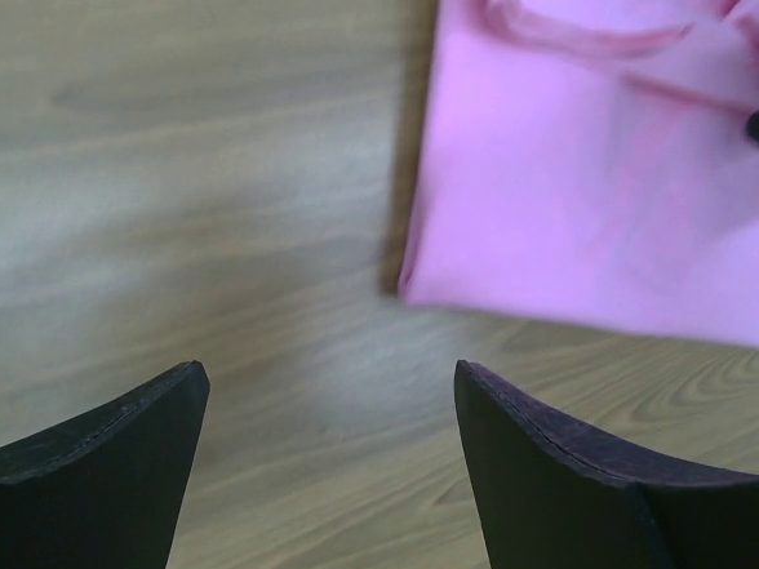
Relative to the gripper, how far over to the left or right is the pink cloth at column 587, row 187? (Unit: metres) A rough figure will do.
0.12m to the right.
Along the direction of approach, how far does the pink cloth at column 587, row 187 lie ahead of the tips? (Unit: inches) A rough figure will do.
5in.
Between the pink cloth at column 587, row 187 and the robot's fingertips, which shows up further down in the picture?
The robot's fingertips.
